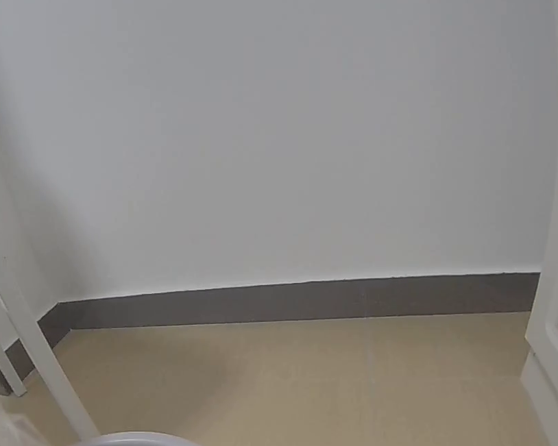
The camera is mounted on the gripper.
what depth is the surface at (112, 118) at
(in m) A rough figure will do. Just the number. 0.68
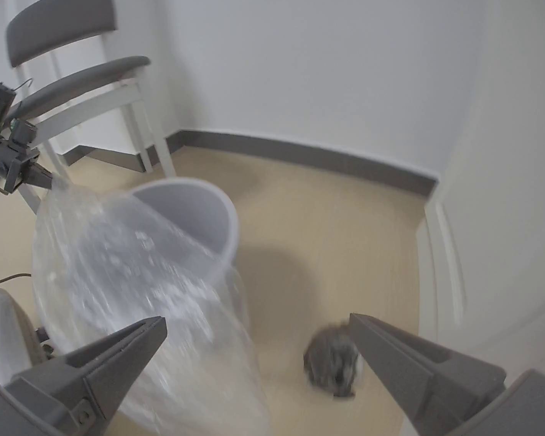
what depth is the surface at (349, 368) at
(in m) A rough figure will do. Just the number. 0.19
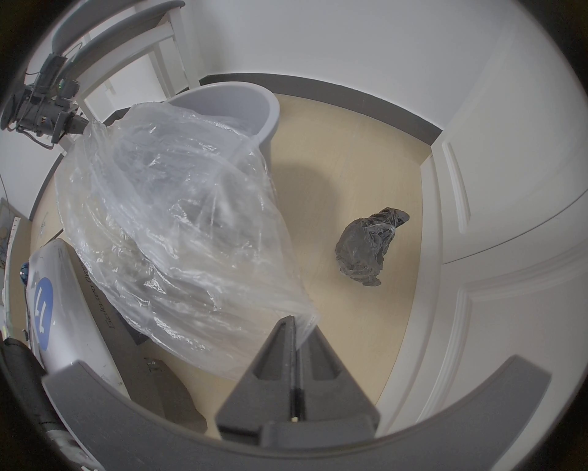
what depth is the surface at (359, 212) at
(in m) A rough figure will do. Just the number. 0.36
